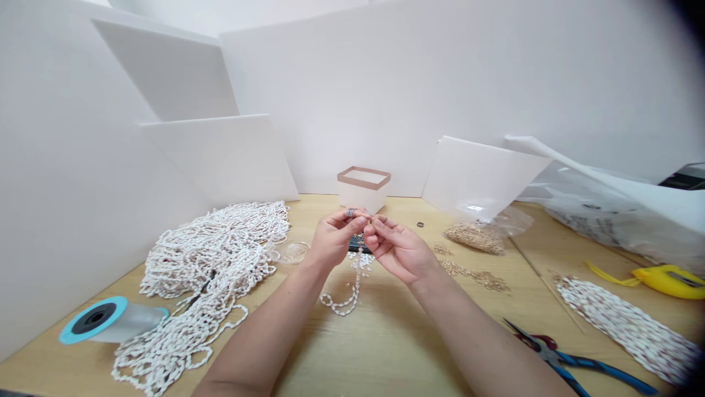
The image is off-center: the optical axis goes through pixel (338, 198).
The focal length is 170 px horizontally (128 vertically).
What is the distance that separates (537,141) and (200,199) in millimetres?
857

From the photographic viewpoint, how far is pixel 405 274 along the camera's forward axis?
223mm

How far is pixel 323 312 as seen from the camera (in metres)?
0.332

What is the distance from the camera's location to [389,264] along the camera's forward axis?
0.240 metres

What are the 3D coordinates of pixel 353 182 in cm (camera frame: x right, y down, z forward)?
(4.6, -6.3, 51.5)

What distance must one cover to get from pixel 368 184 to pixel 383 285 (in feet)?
1.062

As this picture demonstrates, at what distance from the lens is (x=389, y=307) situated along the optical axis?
337 mm

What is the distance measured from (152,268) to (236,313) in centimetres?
22.8

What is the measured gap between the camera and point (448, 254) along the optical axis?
0.440 meters

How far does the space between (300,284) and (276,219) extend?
0.350m

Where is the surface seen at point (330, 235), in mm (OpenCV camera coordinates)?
(-11, 72, 250)

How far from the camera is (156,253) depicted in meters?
0.381

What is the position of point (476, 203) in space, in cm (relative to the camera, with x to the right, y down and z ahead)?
(36.2, 1.8, 44.9)

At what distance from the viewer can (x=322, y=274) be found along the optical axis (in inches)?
10.00

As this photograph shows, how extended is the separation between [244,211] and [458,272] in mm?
632

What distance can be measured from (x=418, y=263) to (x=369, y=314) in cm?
22.4

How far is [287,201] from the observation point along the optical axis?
0.680m

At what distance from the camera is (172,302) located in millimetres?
372
